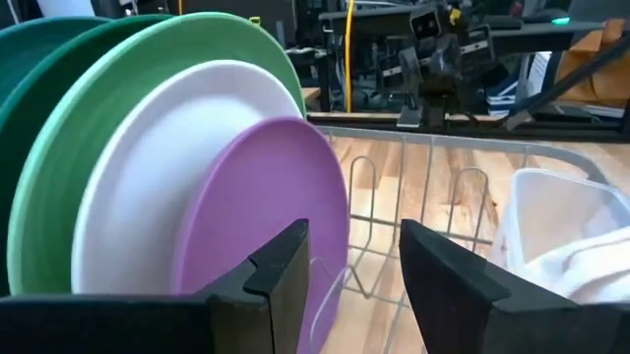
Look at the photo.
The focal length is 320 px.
Input: the point at column 137, row 302 vs the point at column 294, row 331, which is further away
Output: The point at column 294, row 331
Input: What distance is there between the point at column 281, row 315 and the point at column 376, row 313? I need it in meters. A rough figure will do.
Output: About 0.24m
Input: Looking at this photo, is the point at column 93, row 309 or the point at column 376, row 313 farther from where the picture was taken?
Output: The point at column 376, row 313
Input: Give me the range from the camera to the point at column 384, row 273. I need it in meters. A rough figure will do.
Output: About 0.32m
